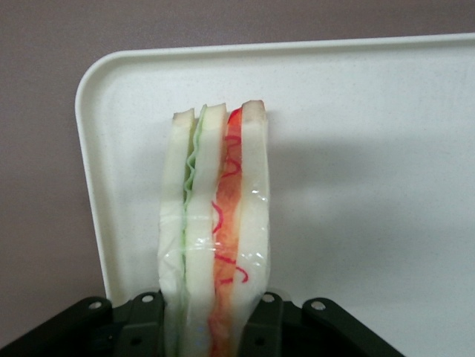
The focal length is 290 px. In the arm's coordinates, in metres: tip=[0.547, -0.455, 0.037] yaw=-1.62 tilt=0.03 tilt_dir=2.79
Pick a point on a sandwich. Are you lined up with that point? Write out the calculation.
Sandwich: at (215, 238)
Going straight down, the gripper lands at: (221, 250)
Gap right in the picture ~ 0.003 m
Gap up in the picture ~ 0.039 m
Picture right, in the arm's axes = (cos(yaw), sin(yaw)) = (cos(-1.62), sin(-1.62)) = (-0.049, -0.999)
Picture up, in the arm's axes = (-sin(yaw), cos(yaw)) = (0.999, -0.049)
Move = gap right * picture right + gap up * picture up = 0.003 * (-0.049, -0.999) + 0.039 * (0.999, -0.049) = (0.039, -0.005) m
Target = tip + move = (0.547, -0.455) + (0.039, -0.005) = (0.586, -0.460) m
Distance to move = sqrt(0.039**2 + (-0.005)**2) = 0.039 m
Lined up (within 0.02 m)? 0.039 >= 0.02, so no
